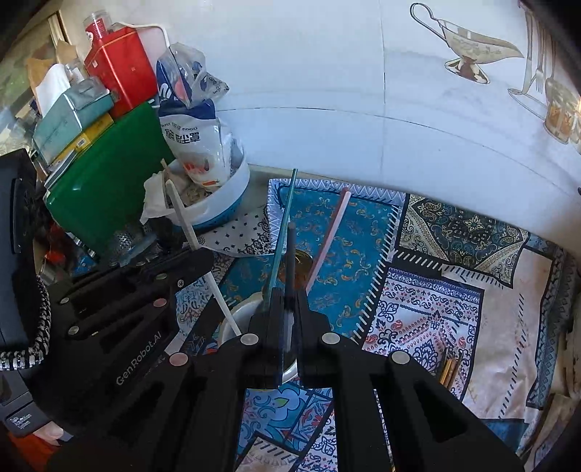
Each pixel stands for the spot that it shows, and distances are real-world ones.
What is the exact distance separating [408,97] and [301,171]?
0.753 ft

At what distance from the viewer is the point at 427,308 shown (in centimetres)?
25.2

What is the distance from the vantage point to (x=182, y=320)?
12.56 inches

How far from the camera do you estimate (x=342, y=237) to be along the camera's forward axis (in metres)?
0.345

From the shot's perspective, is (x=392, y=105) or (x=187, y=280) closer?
(x=187, y=280)

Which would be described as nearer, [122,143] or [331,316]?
[331,316]

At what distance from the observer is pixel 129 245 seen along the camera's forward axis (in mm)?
352

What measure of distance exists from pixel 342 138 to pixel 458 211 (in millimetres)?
206

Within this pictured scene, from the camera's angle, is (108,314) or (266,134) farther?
(266,134)

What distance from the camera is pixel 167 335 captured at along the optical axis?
8.8 cm

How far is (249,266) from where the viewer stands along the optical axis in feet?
1.154

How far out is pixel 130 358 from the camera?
0.064m

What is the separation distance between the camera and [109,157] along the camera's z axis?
295 mm

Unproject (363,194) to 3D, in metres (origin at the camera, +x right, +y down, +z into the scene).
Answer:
(0.122, -0.070, 0.327)

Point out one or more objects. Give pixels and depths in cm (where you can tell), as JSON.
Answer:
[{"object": "pale chopstick", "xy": [192, 232]}, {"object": "pink chopstick", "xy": [328, 240], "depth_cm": 15.6}, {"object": "red tin", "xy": [121, 76]}, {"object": "patterned blue cloth", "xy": [428, 290], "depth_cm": 26.1}, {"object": "teal chopstick", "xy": [281, 232]}, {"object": "dark grey chopstick", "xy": [290, 254], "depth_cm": 11.3}]

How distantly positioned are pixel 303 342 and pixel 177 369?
0.046 metres

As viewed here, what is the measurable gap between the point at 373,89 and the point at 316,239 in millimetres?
237

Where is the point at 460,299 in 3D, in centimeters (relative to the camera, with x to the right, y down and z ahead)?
(25.6, 8.6, 24.1)
